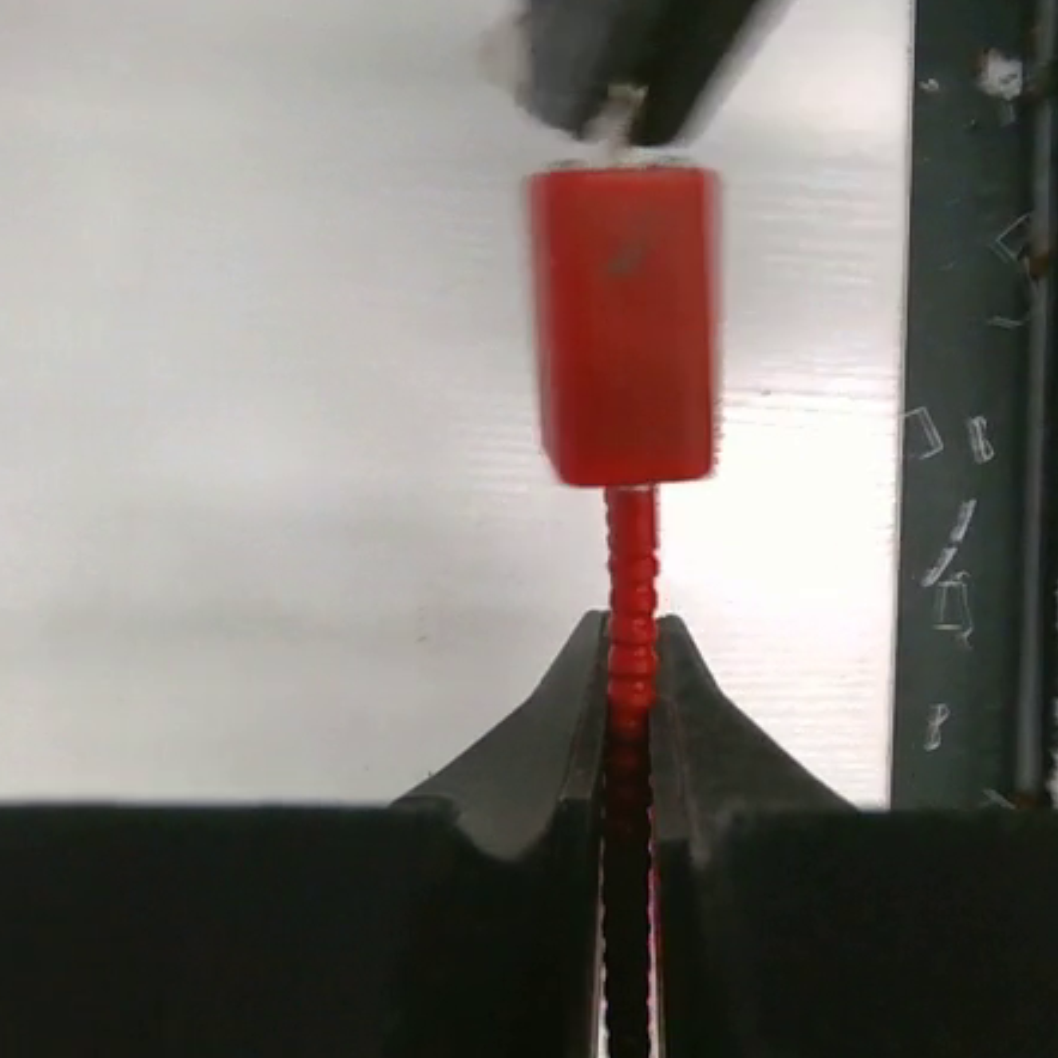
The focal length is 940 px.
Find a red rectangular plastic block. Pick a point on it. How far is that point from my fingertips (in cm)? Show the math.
Where the fingertips would meet: pixel (628, 632), depth ≈ 14.9 cm
Red rectangular plastic block: pixel (628, 281), depth ≈ 8.8 cm
Forward = object depth - fingertip depth = 8.8 - 14.9 = -6.1 cm
Right of the fingertips ≈ 0.2 cm
Down from the fingertips ≈ -4.1 cm
Distance = sqrt(forward^2 + right^2 + down^2) = sqrt((-6.1)^2 + 0.2^2 + (-4.1)^2) = 7.4 cm
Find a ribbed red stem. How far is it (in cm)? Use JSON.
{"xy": [633, 503], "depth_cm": 9.8}
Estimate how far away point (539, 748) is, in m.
0.091
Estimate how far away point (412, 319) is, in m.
0.224
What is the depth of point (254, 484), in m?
0.220
